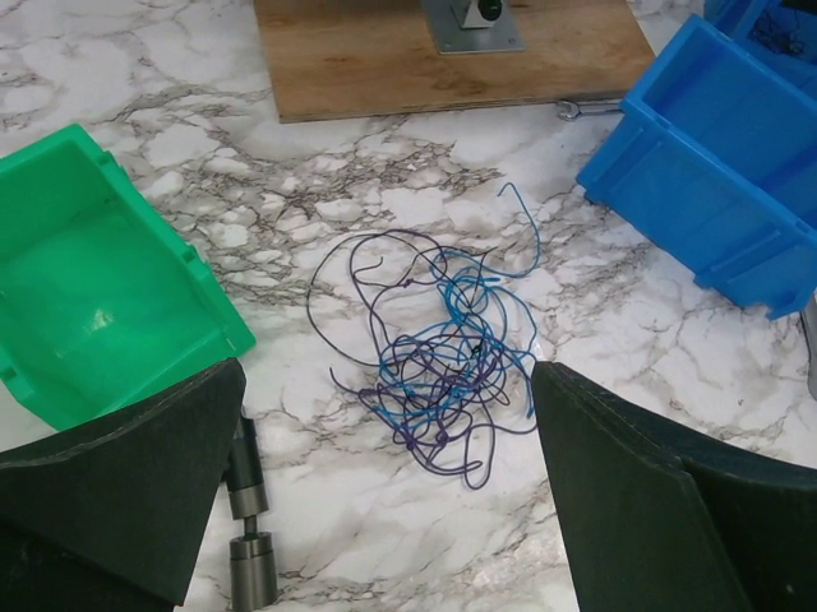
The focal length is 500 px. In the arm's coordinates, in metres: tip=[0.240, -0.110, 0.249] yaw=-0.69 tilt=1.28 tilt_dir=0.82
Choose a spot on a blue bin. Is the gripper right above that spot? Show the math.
Blue bin: pixel (707, 162)
Spot straight below the gripper: (338, 460)
Error right in the image ≈ 0.270 m
Error up in the image ≈ 0.219 m
Image right, in the arm's axes = (cos(yaw), sin(yaw)) = (cos(-0.69), sin(-0.69)) = (0.771, -0.637)
Image up, in the arm's axes = (-sin(yaw), cos(yaw)) = (0.637, 0.771)
Move = error right × image right + error up × image up = 0.270 × (0.771, -0.637) + 0.219 × (0.637, 0.771) = (0.348, -0.003) m
New position = tip + move = (0.240, -0.110) + (0.348, -0.003) = (0.588, -0.113) m
Distance to move = √(0.348² + (-0.003)²) = 0.348 m
Lined up (within 0.02 m)? 0.348 ≥ 0.02, so no
